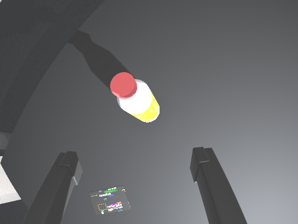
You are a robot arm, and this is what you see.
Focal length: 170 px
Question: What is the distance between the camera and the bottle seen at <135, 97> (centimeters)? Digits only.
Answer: 20.6

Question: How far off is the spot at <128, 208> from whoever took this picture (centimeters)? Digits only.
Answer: 30.5

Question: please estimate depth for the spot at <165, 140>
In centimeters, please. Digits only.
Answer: 32.0

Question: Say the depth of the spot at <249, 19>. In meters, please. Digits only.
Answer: 0.331

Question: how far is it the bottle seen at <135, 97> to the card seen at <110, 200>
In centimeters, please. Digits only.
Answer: 24.0

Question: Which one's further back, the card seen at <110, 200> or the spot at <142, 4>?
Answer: spot at <142, 4>

